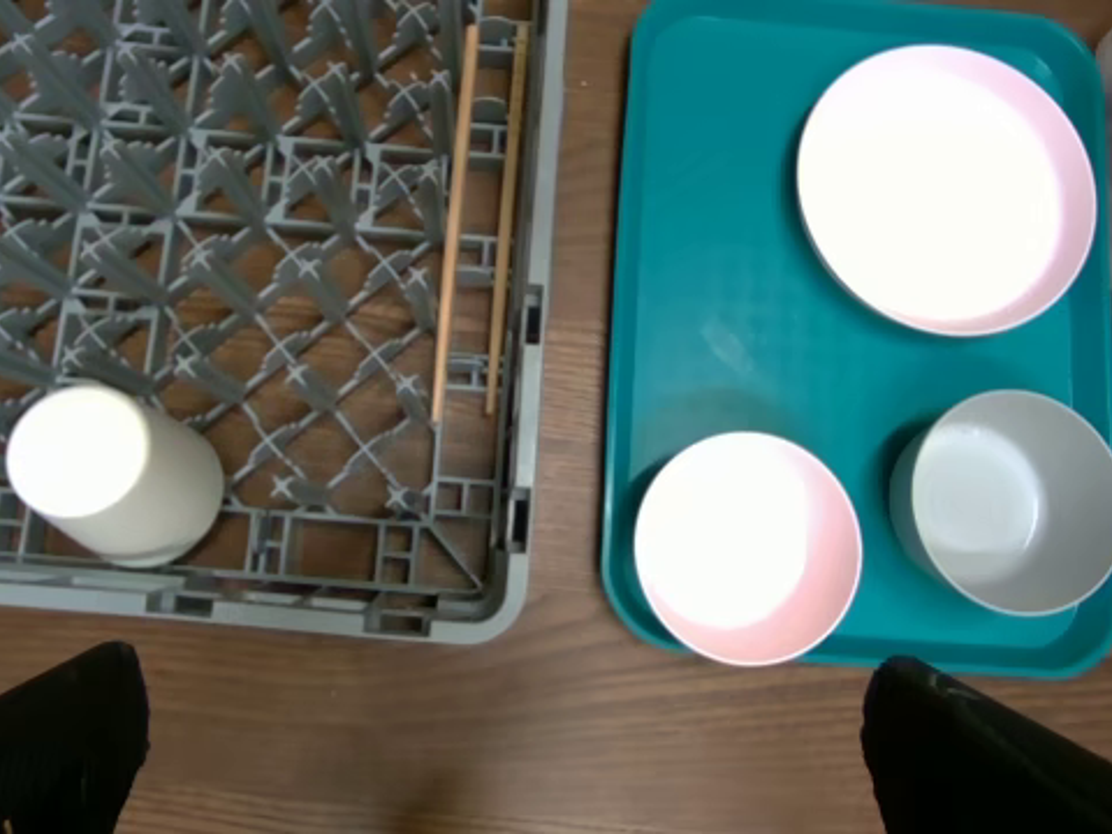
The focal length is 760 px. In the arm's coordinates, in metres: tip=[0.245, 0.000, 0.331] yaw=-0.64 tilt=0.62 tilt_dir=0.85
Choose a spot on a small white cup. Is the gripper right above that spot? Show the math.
Small white cup: at (114, 466)
Going straight down, the gripper lands at: (473, 575)
Error right in the image ≈ -0.146 m
Error up in the image ≈ 0.046 m
Image right, in the arm's axes = (cos(yaw), sin(yaw)) = (cos(-0.64), sin(-0.64)) = (0.802, -0.597)
Image up, in the arm's axes = (-sin(yaw), cos(yaw)) = (0.597, 0.802)
Move = error right × image right + error up × image up = -0.146 × (0.802, -0.597) + 0.046 × (0.597, 0.802) = (-0.090, 0.124) m
Target = tip + move = (0.245, 0.000) + (-0.090, 0.124) = (0.155, 0.124) m
Length of the move = √((-0.090)² + 0.124²) = 0.153 m
Lined up (within 0.02 m)? 0.153 ≥ 0.02, so no
